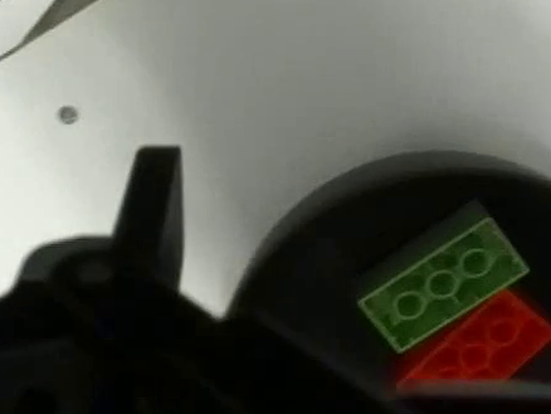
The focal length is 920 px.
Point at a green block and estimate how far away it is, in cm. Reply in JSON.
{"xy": [464, 257], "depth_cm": 38.1}
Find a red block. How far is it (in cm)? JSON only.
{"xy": [487, 345], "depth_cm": 39.9}
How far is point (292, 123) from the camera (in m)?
0.378
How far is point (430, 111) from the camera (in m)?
0.376
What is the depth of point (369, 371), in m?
0.410
